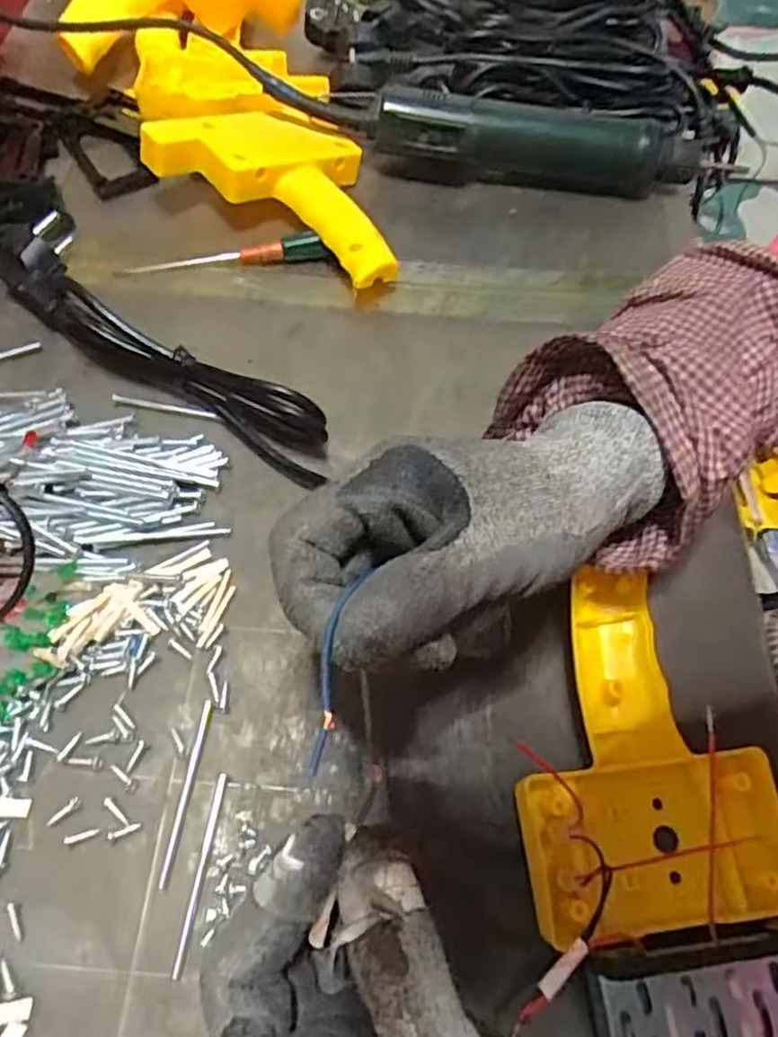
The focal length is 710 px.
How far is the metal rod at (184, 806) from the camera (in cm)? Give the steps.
Edge pixels: (209, 700), (162, 890)
Actual span across the line of sight ≈ 8.1 cm
Apparent span = √((209 - 162)² + (890 - 700)²) = 196 px
Depth = focal length · actual span / apparent span = 710 · 8.1 / 196 = 29.3 cm
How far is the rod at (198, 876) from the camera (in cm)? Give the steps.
Edge pixels: (225, 773), (175, 981)
Actual span across the line of sight ≈ 8.4 cm
Apparent span = √((225 - 175)² + (981 - 773)²) = 214 px
Depth = focal length · actual span / apparent span = 710 · 8.4 / 214 = 27.9 cm
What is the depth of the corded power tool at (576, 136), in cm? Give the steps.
Edge pixels: (377, 122), (732, 169)
Actual span across the line of sight ≈ 23.7 cm
Apparent span = √((732 - 377)² + (169 - 122)²) = 358 px
Depth = focal length · actual span / apparent span = 710 · 23.7 / 358 = 47.0 cm
